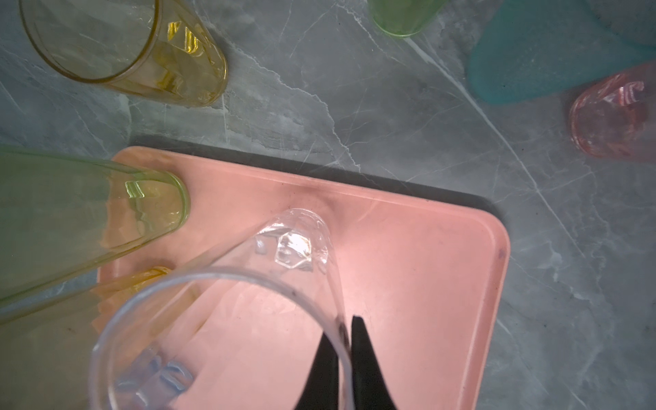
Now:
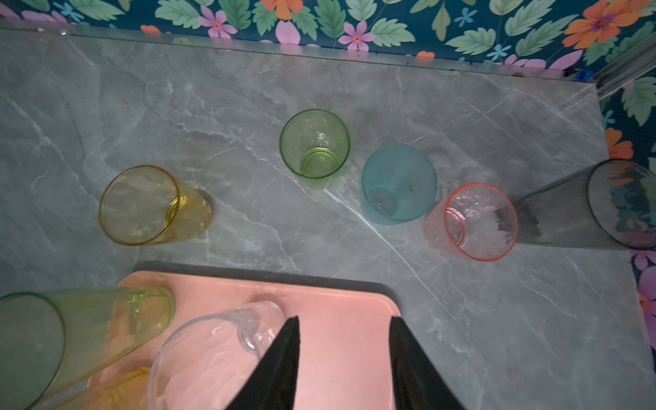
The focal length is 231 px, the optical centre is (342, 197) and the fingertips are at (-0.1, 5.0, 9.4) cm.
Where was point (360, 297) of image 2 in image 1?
[449, 212]
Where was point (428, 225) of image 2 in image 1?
[577, 114]
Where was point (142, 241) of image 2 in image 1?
[105, 76]
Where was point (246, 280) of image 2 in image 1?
[283, 172]
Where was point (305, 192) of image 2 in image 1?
[373, 41]
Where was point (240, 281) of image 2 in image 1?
[274, 173]
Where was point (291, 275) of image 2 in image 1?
[346, 172]
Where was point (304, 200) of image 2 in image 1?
[372, 55]
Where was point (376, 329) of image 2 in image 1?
[465, 258]
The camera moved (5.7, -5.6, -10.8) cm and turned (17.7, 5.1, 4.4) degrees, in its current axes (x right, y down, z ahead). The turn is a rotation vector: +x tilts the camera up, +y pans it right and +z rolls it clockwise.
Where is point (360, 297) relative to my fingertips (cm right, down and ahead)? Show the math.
Same point in image 1: (449, 212)
Lens distortion: small
Corrected for the turn = (449, 212) rotated by (-17.7, -5.1, -4.4) degrees = (434, 277)
Disparity in x = 434 - 360 = 74 px
Pixels from centre = 434 - 342 = 92 px
Depth = (focal length · move right - pixels from centre · move ahead) / disparity = (231 · 5.7 - 92 · (-10.8)) / 74 = (1316.7 - (-993.6)) / 74 = 2310.3 / 74 = 31.2 cm
Right of the camera ≈ 2.5 cm
Down from the camera ≈ 12.7 cm
Offset = (right, down, depth) - fingertips = (2.5, 12.7, 31.2) - (-0.1, 5.0, 9.4) = (2.6, 7.7, 21.8) cm
Would the fingertips close on that exact spot? no
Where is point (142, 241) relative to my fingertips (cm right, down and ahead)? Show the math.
Same point in image 1: (105, 76)
Lens distortion: small, but non-square pixels can throw off triangulation
Depth ≈ 24.8 cm
Right of the camera ≈ -21.7 cm
Down from the camera ≈ 4.4 cm
Offset = (right, down, depth) - fingertips = (-21.7, 4.4, 24.8) - (-0.1, 5.0, 9.4) = (-21.6, -0.6, 15.4) cm
Would the fingertips close on that exact spot? no
